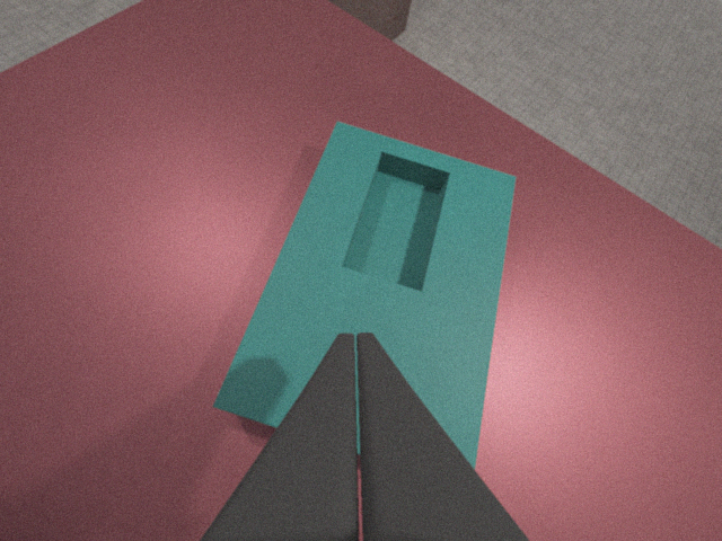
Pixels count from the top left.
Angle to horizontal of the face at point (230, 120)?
0°.

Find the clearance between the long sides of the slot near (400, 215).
1.9 inches.

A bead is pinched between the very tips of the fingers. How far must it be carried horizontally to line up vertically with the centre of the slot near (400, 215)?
3.6 inches.

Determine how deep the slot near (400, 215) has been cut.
0.8 inches.

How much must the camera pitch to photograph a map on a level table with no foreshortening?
22°.

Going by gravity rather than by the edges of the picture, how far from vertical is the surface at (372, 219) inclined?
90°.

